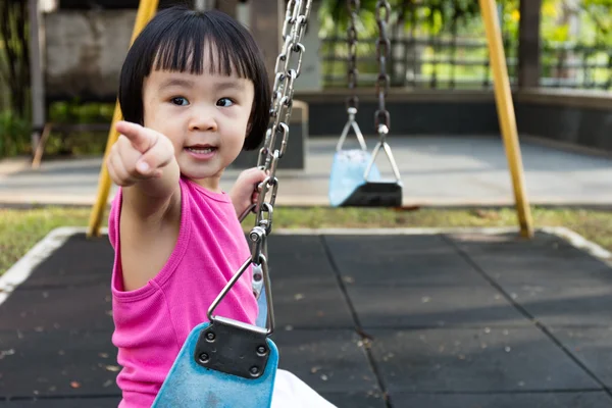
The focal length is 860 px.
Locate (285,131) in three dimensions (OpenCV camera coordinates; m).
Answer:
(-0.04, -0.15, 1.78)

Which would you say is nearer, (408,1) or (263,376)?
(263,376)

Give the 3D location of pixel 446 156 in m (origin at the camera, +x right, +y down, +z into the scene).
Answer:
(1.53, -0.52, 9.39)

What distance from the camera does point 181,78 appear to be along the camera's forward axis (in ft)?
5.18

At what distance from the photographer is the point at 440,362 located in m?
3.11

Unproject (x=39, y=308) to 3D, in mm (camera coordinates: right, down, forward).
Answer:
(-1163, 456, 3740)

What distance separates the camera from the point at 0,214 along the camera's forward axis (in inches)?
227

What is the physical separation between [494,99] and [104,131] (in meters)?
5.43

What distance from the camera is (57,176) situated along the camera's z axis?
758 centimetres

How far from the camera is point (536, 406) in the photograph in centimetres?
273

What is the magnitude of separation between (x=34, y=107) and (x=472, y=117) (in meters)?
6.17

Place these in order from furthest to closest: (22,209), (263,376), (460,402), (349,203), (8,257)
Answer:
(22,209), (8,257), (349,203), (460,402), (263,376)

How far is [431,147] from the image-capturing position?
10406 millimetres

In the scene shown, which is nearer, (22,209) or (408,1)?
(22,209)

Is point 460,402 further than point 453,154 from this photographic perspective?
No

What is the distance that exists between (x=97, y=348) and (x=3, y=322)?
57cm

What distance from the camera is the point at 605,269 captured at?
4.55 m

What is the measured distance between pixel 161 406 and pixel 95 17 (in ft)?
25.9

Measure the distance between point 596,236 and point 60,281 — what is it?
3.25 m

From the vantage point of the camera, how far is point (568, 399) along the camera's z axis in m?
2.79

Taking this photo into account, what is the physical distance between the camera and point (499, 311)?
3764mm

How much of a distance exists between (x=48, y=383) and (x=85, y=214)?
3.17 meters

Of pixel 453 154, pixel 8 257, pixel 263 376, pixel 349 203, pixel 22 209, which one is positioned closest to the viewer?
pixel 263 376
